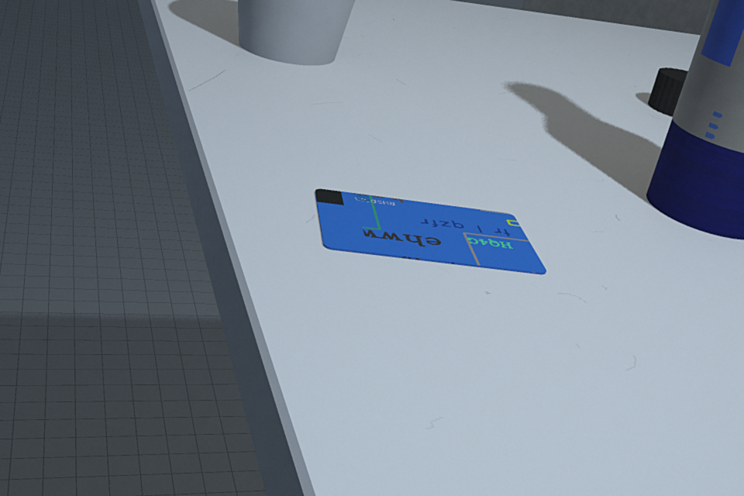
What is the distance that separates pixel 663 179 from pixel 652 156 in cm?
8.5

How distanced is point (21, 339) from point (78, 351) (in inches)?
4.49

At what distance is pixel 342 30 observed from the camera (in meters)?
0.562

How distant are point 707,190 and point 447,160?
119 millimetres

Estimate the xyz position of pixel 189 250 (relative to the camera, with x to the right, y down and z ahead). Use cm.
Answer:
(-44.2, 0.7, 228.4)

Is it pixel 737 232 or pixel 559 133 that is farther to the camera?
pixel 559 133

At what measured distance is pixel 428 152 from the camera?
1.498ft

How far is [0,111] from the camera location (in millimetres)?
2858

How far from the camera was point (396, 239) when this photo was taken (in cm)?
35.7

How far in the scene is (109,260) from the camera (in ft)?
7.117

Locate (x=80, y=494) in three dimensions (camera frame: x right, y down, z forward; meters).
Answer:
(-0.459, 0.388, 1.485)

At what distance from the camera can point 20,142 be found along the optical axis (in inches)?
105.20

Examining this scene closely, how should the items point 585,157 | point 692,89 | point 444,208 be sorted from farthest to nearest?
point 585,157 → point 692,89 → point 444,208

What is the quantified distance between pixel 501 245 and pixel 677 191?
0.367 feet

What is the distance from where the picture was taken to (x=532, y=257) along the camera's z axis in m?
0.366

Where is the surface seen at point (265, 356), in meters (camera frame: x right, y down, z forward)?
(-0.031, 0.031, 0.272)

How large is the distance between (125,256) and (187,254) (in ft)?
0.483

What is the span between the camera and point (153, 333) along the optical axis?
1.931m

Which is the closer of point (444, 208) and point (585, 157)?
point (444, 208)

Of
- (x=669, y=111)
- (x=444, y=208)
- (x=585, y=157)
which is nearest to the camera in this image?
(x=444, y=208)

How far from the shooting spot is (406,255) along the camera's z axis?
346 mm

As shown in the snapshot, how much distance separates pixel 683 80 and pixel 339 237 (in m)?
0.348

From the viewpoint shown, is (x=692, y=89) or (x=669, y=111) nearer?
(x=692, y=89)
